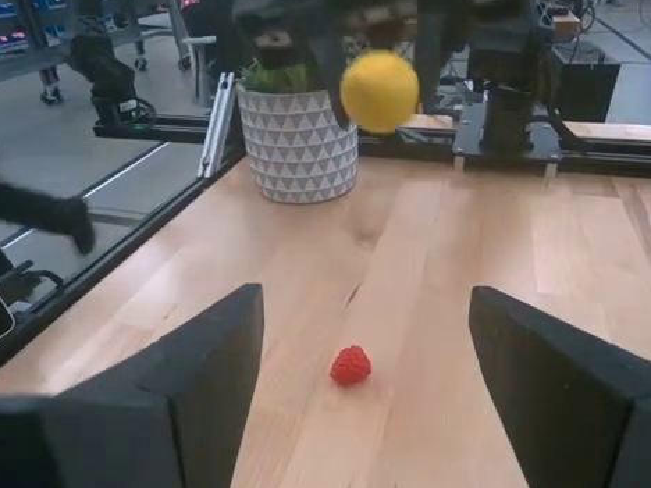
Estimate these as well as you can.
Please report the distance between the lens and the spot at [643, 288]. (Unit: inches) 14.4 inches.
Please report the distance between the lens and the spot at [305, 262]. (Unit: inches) 16.7 inches.
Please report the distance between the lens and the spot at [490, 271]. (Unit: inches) 15.5 inches.
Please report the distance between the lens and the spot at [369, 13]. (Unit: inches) 11.2 inches.
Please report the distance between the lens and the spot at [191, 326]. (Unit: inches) 3.2 inches.
